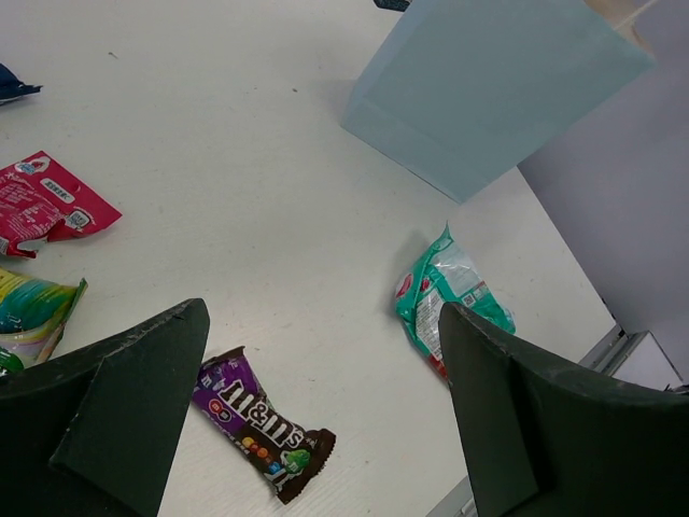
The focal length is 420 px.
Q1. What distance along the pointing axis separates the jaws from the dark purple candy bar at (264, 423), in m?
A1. 0.024 metres.

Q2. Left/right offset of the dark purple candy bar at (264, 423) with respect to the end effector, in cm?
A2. 4.9 centimetres left.

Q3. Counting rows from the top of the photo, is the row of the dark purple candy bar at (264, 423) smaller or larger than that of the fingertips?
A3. Larger.

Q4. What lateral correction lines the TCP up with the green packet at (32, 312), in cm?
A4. 19.0 centimetres left.

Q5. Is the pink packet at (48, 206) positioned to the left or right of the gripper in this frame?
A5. Left.

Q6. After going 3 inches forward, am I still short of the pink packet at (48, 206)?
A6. Yes.

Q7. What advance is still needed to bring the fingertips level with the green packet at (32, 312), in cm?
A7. 6.2 centimetres.

